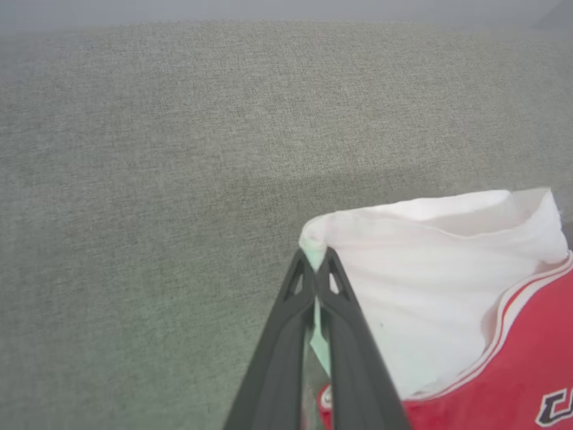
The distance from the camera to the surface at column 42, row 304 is 154 mm.
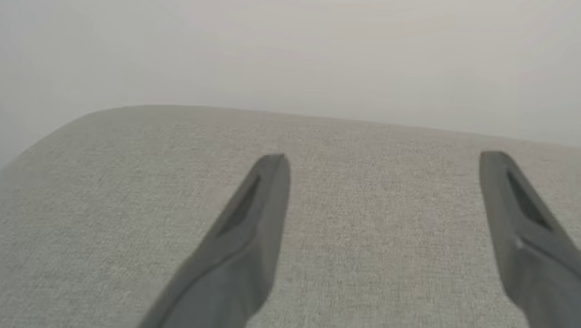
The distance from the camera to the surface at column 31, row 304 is 301 mm.
